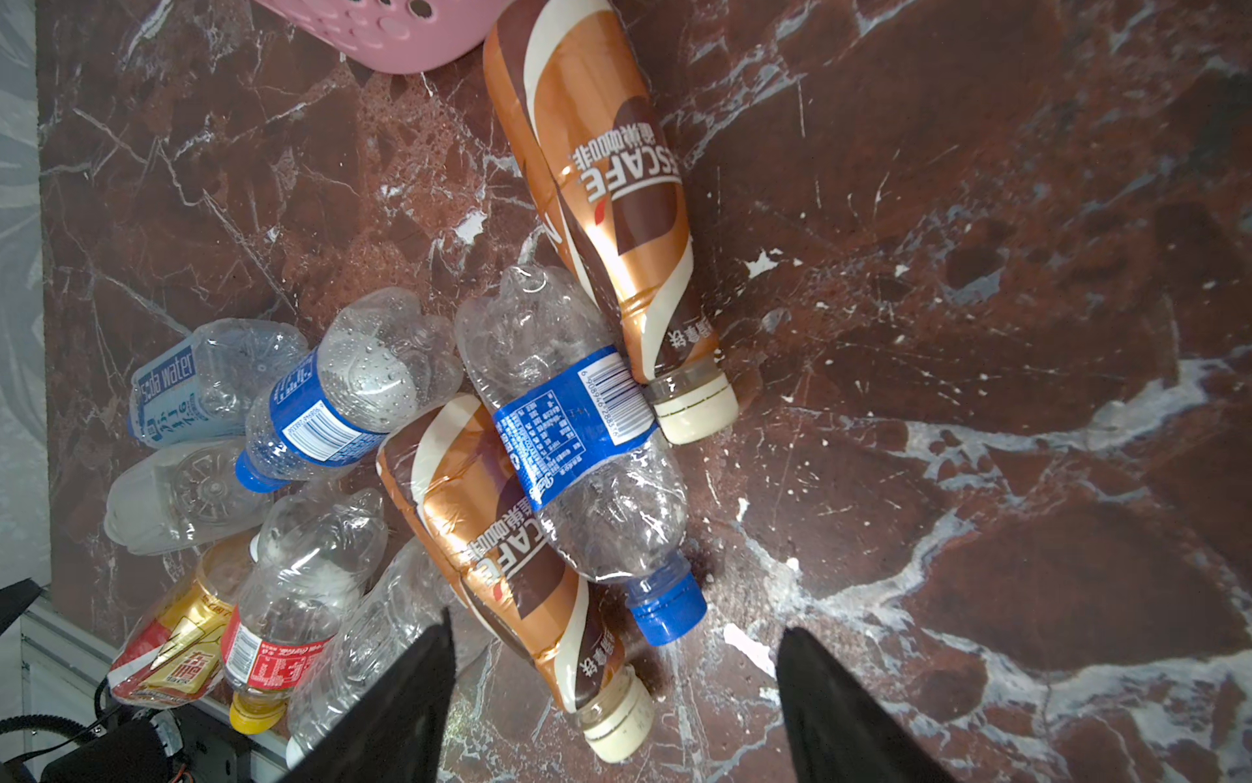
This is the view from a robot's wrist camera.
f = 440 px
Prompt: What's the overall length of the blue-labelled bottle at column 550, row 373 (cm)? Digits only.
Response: 15.5

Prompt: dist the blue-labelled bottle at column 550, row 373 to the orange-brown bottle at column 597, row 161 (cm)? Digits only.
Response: 7.6

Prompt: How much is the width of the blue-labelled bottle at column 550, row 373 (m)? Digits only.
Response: 0.059

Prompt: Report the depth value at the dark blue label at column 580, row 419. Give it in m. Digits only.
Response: 0.177

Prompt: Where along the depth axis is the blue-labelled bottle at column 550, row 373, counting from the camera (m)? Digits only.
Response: 0.180

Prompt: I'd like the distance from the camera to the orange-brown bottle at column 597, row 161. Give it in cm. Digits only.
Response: 15.4

